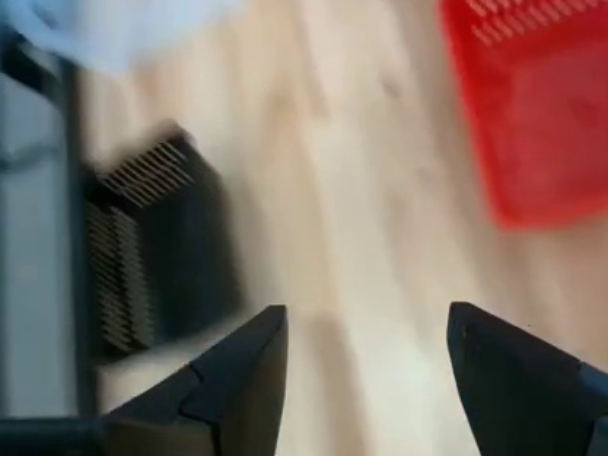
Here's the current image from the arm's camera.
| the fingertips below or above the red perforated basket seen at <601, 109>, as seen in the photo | Below. |
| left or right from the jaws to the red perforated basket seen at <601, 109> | Right. |
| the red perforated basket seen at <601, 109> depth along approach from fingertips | 8 in. |
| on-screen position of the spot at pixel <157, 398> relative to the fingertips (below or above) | Below. |
